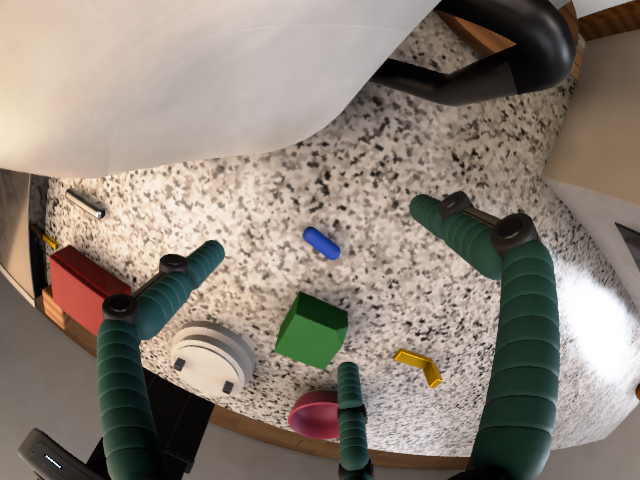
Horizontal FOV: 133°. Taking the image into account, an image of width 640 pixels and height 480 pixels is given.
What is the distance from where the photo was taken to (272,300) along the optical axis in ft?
0.87

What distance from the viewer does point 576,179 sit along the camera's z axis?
0.17m

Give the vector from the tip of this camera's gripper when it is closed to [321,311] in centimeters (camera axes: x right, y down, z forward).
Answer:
(-0.3, 3.8, 8.1)

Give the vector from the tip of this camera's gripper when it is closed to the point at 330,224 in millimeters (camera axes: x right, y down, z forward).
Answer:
(5, -41, 75)

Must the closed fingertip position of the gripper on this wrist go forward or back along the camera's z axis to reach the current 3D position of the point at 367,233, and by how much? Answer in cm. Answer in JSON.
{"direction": "forward", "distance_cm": 7.7}

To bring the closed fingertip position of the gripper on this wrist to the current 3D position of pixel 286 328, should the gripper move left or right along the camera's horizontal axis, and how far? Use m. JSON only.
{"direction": "left", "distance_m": 0.034}

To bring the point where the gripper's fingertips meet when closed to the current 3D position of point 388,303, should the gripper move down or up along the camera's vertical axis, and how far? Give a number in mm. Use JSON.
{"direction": "down", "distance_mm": 36}

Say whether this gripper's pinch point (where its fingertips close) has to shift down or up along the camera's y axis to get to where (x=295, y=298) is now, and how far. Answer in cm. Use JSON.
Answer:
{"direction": "down", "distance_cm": 3.0}

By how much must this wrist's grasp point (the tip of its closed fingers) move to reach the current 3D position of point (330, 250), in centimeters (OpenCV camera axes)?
(0.5, -1.8, 6.8)

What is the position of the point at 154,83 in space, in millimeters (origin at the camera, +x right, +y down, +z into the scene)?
(-20, -19, 25)

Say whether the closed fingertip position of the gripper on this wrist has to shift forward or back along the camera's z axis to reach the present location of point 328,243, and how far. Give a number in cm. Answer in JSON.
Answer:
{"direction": "forward", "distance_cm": 6.8}

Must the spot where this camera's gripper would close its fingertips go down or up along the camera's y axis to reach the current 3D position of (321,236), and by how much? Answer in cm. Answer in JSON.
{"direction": "up", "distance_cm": 3.0}

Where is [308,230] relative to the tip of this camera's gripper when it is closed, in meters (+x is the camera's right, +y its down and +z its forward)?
(-0.014, -0.035, 0.065)

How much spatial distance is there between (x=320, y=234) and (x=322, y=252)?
0.02 m

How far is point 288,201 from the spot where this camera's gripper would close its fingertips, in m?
0.10

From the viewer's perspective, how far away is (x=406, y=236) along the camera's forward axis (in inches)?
9.50

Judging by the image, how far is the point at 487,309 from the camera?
0.27 m

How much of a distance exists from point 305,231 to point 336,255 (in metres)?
0.03

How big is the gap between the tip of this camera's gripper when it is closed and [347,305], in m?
0.11

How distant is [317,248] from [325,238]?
0.036ft
